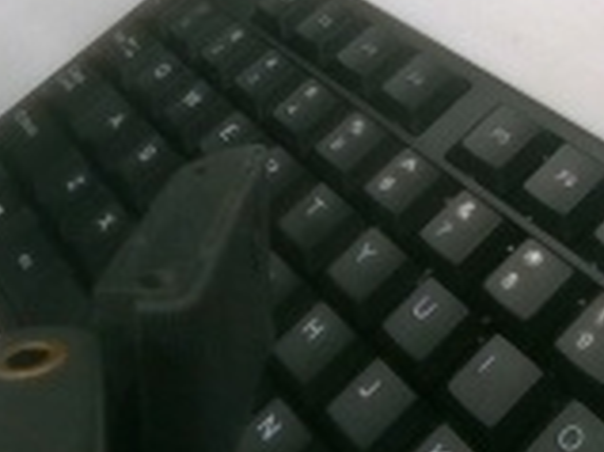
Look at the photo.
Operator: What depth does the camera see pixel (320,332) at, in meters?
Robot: About 0.170 m from the camera.
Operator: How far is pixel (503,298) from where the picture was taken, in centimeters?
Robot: I'd say 15.8 cm.
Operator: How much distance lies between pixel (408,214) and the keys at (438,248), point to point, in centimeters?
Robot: I'd say 1.2 cm.
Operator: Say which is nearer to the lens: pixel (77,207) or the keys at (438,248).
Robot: the keys at (438,248)
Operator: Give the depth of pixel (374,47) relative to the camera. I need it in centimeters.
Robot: 20.8 cm, roughly.
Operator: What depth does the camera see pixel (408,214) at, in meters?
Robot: It's 0.178 m away.
